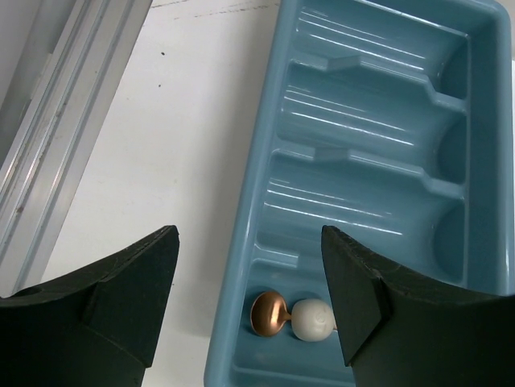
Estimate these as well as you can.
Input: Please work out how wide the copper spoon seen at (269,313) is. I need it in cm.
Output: 5cm.
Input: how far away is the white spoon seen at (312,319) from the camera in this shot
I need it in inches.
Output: 13in.
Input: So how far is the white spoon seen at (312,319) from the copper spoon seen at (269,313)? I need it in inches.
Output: 2in.
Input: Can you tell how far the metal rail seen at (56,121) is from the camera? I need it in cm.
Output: 39cm.
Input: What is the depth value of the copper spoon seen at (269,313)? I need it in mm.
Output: 337mm.
